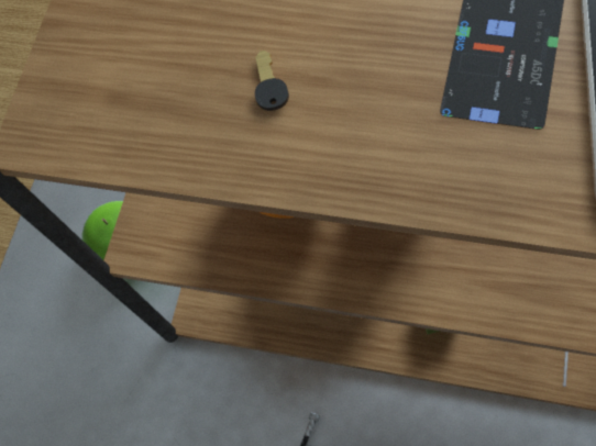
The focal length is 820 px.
Give the depth of the card located at (504,56) relative to the camera. Reply in plain English. Answer: 435 millimetres from the camera.
Please report the distance between the lens and the bolt located at (307,434). Reply in plain English. Answer: Close to 723 millimetres.
Between the spot at pixel (175,66) and the spot at pixel (566,182), which is at greater depth? Reply in plain English. Answer: The spot at pixel (175,66) lies farther out.
Based on this photo, what's the distance between the card located at (504,56) and the spot at pixel (415,353)? Reply in plain English. Answer: The distance is about 365 millimetres.
The key located at (269,85): more than 300 millimetres from the lens or not? True or false? Answer: true
